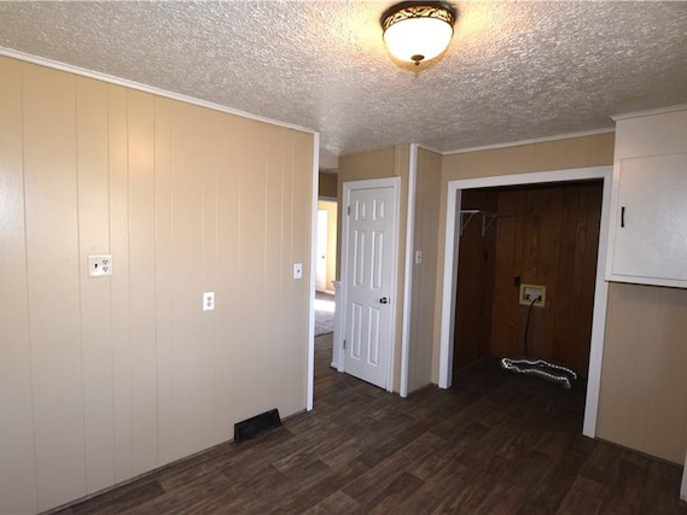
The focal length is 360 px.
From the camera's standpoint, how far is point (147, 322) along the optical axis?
2207 mm

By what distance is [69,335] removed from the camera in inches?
75.9

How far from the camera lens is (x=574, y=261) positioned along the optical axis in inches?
165

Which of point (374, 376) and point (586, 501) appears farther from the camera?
point (374, 376)

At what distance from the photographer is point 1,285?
1.72 metres

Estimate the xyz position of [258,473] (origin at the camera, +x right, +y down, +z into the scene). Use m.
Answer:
(-0.56, 1.42, 2.33)

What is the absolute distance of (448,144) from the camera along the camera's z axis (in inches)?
133

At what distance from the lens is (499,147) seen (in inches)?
131

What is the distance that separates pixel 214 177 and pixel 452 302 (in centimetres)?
259

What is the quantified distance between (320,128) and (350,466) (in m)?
2.54

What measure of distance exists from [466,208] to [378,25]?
3.05 m

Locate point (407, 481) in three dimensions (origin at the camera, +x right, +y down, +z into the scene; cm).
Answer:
(41, 145, 232)

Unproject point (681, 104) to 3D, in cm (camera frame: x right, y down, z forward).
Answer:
(206, -94, 224)

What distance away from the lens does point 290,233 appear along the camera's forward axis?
2924 millimetres

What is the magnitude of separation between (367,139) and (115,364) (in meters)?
2.59

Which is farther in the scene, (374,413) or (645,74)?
(374,413)

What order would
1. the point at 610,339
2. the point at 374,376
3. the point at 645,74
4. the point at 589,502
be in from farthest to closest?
1. the point at 374,376
2. the point at 610,339
3. the point at 589,502
4. the point at 645,74

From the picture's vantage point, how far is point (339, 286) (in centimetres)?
404

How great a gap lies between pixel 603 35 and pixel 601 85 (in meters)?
0.60

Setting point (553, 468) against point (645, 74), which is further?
point (553, 468)

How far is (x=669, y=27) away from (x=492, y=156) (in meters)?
1.93

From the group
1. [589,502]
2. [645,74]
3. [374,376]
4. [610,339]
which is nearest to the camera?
[645,74]

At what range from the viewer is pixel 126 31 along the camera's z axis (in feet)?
4.96
